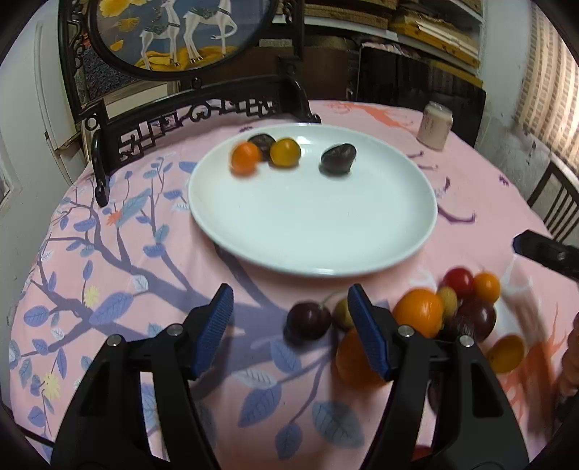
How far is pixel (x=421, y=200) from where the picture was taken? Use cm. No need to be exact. 20 centimeters
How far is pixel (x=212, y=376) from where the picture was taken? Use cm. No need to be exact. 12 centimeters
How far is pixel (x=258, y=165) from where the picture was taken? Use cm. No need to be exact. 27 centimeters
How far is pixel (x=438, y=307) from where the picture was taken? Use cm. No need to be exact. 11 centimeters
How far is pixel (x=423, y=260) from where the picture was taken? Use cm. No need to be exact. 18 centimeters
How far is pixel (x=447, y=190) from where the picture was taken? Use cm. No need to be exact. 26 centimeters
